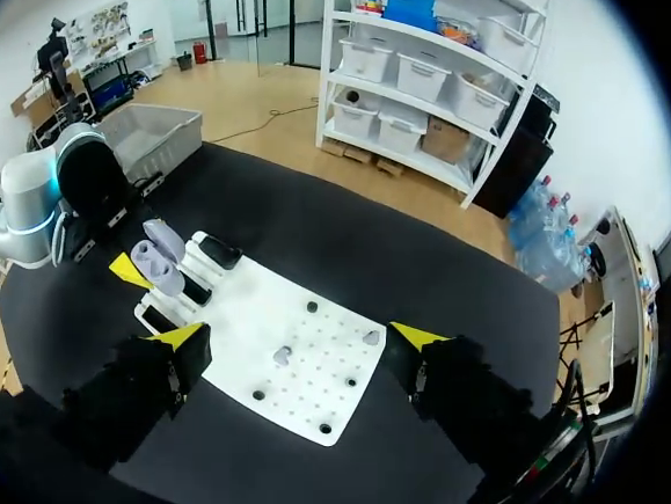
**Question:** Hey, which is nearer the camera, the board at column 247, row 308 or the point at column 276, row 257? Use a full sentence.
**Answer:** Of the board at column 247, row 308 and the point at column 276, row 257, the camera is closer to the board at column 247, row 308.

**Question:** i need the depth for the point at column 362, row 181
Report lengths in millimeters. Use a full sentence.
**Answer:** The point at column 362, row 181 has a depth from the camera of 1527 mm.

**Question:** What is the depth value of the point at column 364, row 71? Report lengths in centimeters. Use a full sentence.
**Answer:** The point at column 364, row 71 has a depth from the camera of 113 cm.

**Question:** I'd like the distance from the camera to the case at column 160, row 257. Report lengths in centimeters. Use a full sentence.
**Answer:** The camera is separated from the case at column 160, row 257 by 15 cm.

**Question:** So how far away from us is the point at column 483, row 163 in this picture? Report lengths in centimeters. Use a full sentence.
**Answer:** The distance between the lens and the point at column 483, row 163 is 132 cm.

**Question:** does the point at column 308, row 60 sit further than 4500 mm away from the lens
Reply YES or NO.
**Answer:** NO

